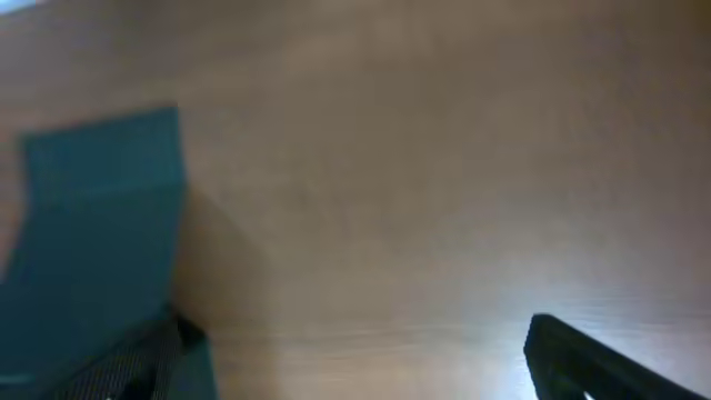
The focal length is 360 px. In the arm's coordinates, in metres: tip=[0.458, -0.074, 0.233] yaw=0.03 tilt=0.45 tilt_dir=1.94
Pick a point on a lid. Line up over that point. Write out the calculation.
Lid: at (96, 245)
Spot straight below the gripper: (394, 234)
Error right in the image ≈ -0.295 m
Error up in the image ≈ -0.015 m
Image right, in the arm's axes = (cos(yaw), sin(yaw)) = (cos(0.03), sin(0.03)) = (1.000, 0.030)
Image up, in the arm's axes = (-sin(yaw), cos(yaw)) = (-0.030, 1.000)
Move = error right * image right + error up * image up = -0.295 * (1.000, 0.030) + (-0.015) * (-0.030, 1.000) = (-0.295, -0.024) m
Goal = tip + move = (0.458, -0.074) + (-0.295, -0.024) = (0.163, -0.098) m
Distance to move = sqrt((-0.295)^2 + (-0.024)^2) = 0.296 m
Lined up already (within 0.02 m)? 0.296 >= 0.02, so no
